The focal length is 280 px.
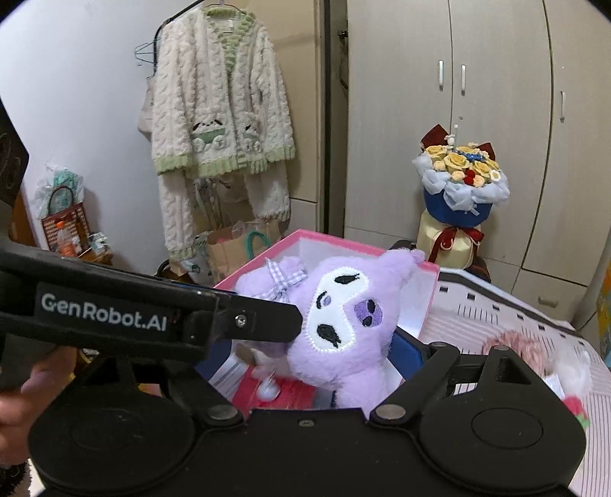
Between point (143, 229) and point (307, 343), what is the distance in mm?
1543

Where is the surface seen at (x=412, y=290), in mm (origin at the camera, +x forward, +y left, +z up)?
(347, -137, -31)

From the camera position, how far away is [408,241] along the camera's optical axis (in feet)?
3.097

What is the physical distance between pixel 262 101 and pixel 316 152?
315 millimetres

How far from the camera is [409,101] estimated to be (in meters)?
0.768

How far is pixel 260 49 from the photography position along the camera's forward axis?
83.9cm

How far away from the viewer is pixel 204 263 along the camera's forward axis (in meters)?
1.267

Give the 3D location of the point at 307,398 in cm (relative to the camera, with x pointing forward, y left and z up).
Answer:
(26.4, -0.3, -13.2)

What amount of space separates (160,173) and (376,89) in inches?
29.85

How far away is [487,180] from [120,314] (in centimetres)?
74.6

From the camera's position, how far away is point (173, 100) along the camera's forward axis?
699 millimetres

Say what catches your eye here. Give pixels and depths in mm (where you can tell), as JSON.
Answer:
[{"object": "fleece jacket", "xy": [221, 95], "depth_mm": 806}, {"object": "pink box", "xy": [382, 254]}, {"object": "pink-and-white soft toy", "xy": [534, 351], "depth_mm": 268}]

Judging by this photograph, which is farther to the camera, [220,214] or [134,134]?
[220,214]

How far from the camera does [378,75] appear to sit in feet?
2.519

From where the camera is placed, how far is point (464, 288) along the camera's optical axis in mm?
463

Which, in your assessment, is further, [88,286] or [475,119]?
[475,119]

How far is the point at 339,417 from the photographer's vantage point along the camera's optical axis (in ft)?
0.187

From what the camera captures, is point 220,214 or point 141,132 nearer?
point 141,132
